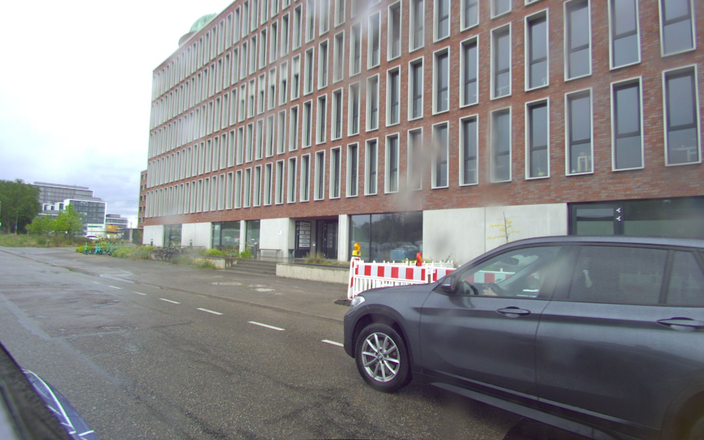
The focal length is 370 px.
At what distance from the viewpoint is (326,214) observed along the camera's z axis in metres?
21.6

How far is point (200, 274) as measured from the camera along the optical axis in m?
17.1

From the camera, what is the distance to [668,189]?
36.5 ft

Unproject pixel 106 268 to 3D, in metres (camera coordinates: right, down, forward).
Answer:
(-12.84, 2.58, 19.54)

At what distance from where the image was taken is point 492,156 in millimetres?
14869

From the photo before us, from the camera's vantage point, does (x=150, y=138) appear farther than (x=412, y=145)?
Yes

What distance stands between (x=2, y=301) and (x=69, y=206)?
2273 inches

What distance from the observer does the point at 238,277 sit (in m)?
15.7

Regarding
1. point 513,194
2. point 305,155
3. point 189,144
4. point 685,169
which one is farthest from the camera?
point 189,144

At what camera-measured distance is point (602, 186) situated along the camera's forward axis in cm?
1229

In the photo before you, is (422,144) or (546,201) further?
(422,144)

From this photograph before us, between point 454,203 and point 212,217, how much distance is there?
73.1 feet

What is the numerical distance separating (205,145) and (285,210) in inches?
540

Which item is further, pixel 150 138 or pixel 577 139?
pixel 150 138

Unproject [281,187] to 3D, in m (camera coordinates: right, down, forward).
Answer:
(-4.51, -2.11, 25.30)

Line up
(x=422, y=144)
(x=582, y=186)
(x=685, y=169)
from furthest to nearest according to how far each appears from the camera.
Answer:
(x=422, y=144), (x=582, y=186), (x=685, y=169)

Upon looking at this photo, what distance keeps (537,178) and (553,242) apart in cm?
1225

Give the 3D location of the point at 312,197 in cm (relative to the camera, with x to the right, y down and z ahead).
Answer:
(-211, -129, 2249)

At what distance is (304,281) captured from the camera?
14781 millimetres

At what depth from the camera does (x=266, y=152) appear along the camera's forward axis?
85.8ft

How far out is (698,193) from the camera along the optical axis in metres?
10.7

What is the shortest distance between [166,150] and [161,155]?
1793 millimetres

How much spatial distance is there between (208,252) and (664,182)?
24.3 m
